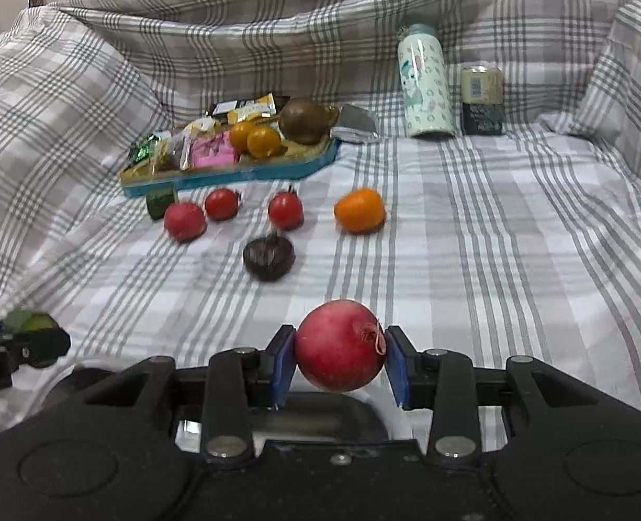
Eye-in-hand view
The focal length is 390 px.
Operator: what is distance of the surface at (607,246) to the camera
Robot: 238 mm
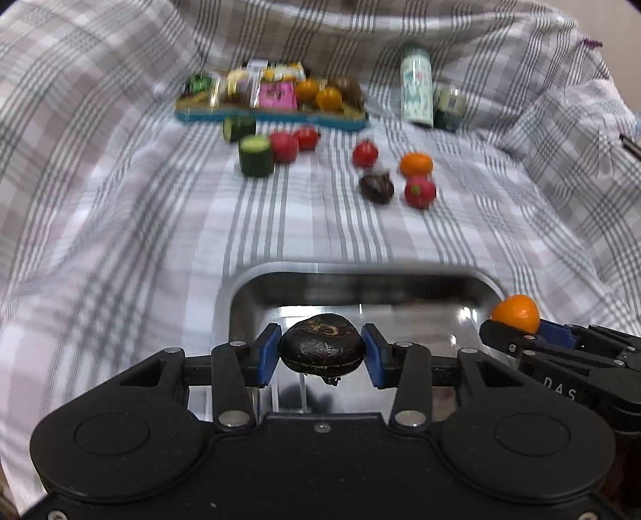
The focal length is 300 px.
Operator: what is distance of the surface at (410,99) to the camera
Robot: 491 mm
